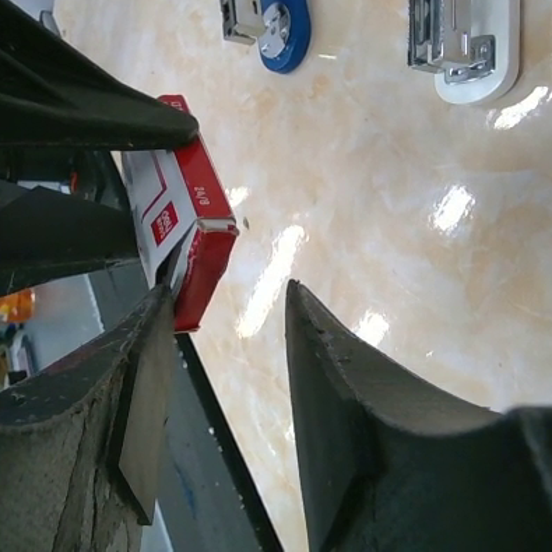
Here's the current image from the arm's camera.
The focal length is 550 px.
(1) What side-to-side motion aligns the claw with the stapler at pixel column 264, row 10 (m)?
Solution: 0.015 m right
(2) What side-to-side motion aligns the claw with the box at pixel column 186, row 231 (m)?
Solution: 0.011 m left
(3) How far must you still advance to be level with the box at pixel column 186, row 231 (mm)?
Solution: around 7 mm
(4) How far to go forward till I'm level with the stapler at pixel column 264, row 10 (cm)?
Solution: around 19.3 cm
